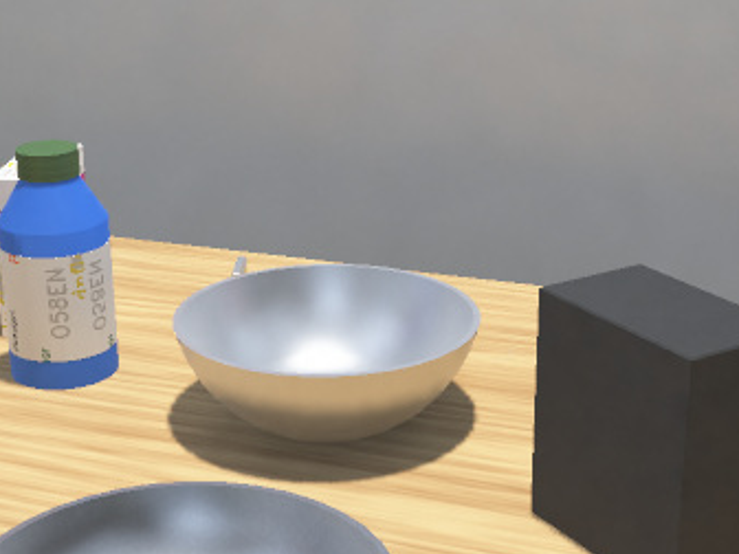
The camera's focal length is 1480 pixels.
1. Checking: how far is the bottle at x=56, y=273 from my camera right now (cm)?
69.5
2. What's the spatial distance between the bottle at x=56, y=273 and the box at x=663, y=429 (cm)?
31.0
3. What's the distance to the point at x=621, y=289 from the camera position (cm)?
56.5
4. How far are the point at x=234, y=280 and the point at x=612, y=262 from each other (cm)?
38.5
